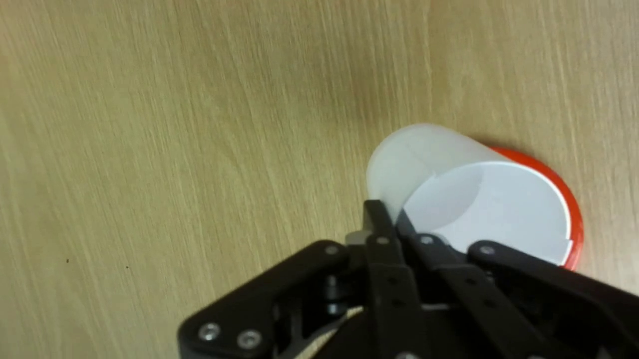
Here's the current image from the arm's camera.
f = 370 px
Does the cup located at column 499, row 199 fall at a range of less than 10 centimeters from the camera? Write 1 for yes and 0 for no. 0
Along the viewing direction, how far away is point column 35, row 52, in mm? Roughly 327 millimeters
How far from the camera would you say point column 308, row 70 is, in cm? Roughly 28.4 centimeters
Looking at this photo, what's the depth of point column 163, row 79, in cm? Roughly 30.7 centimeters
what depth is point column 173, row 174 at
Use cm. Roughly 32.3 centimeters
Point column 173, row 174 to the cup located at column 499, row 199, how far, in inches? Roughly 10.2 inches
